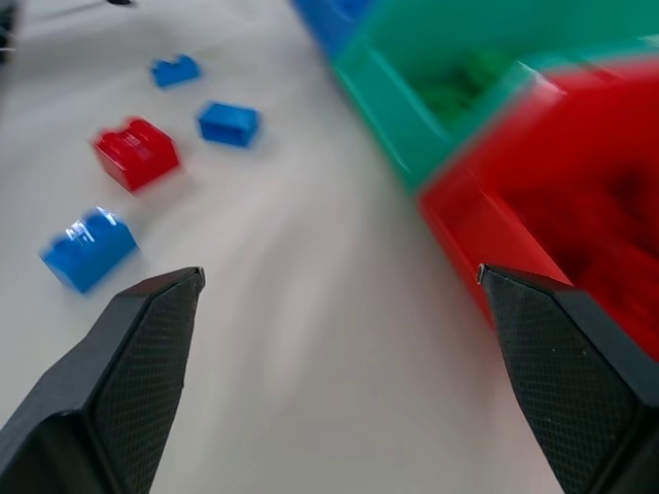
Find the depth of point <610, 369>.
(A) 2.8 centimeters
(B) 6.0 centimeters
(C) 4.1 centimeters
B

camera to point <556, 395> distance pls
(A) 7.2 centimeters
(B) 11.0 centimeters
A

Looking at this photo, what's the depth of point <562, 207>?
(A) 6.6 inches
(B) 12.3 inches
A

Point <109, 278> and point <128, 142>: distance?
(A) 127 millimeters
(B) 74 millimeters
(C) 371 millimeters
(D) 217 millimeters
B

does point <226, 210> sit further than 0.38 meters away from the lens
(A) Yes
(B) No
B

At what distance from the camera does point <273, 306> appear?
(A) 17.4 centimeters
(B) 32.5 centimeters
A

